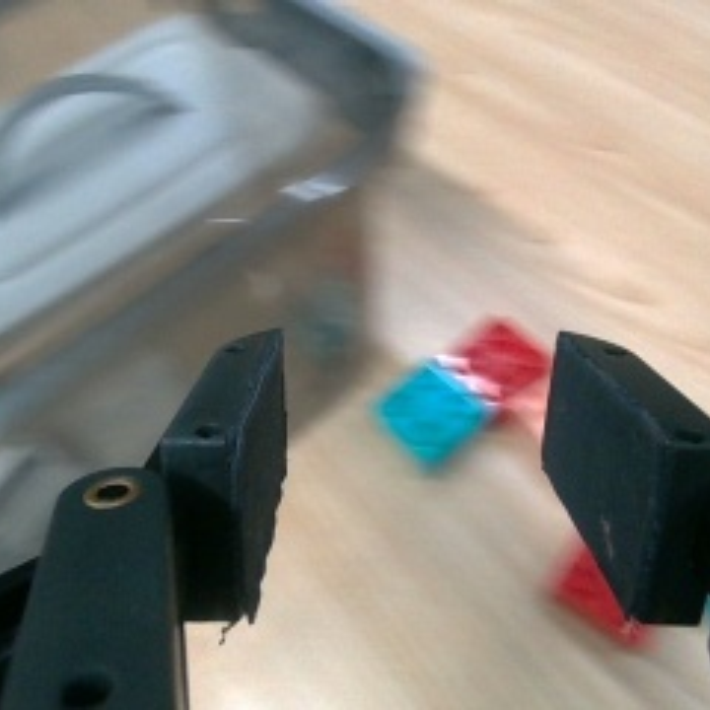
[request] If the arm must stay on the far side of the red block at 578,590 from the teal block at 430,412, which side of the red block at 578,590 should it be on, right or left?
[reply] right
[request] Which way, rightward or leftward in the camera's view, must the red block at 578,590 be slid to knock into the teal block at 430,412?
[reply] leftward
